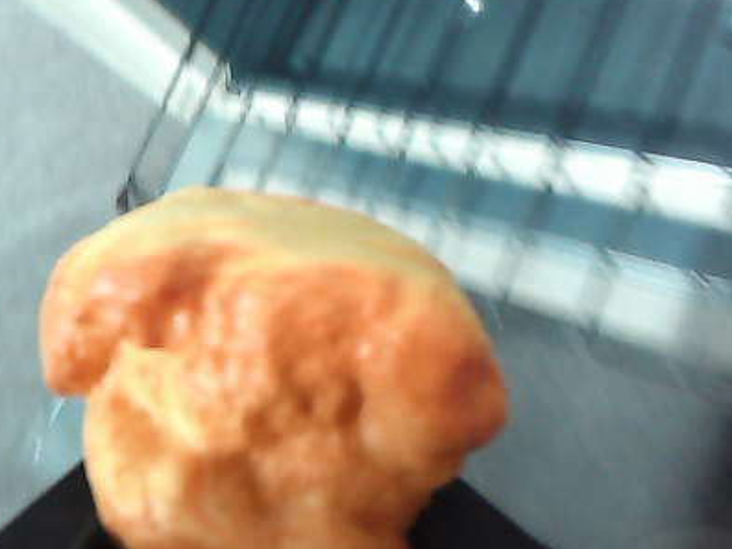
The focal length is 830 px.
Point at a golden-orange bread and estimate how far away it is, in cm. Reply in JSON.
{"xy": [285, 370], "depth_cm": 7.9}
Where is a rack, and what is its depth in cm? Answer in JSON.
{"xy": [553, 60], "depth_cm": 30.3}
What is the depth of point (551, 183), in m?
0.263
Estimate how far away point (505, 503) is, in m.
0.270
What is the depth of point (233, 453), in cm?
7.8
